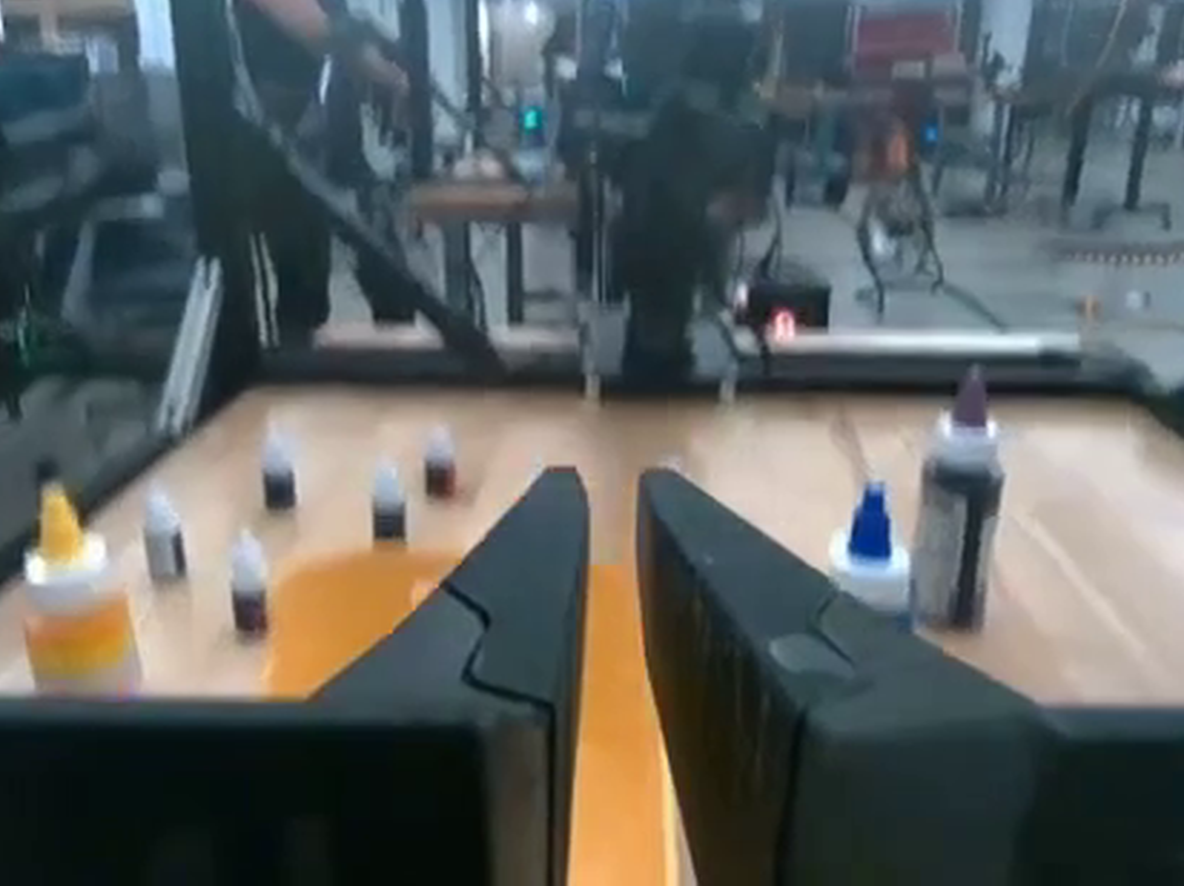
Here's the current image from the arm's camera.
**So how long's the larger purple-tipped bottle at (961, 483)?
A: 12 cm
B: 19 cm**
A

**Which of these two is further from the camera: the larger purple-tipped bottle at (961, 483), the yellow-capped bottle at (81, 626)?
A: the yellow-capped bottle
B: the larger purple-tipped bottle**
B

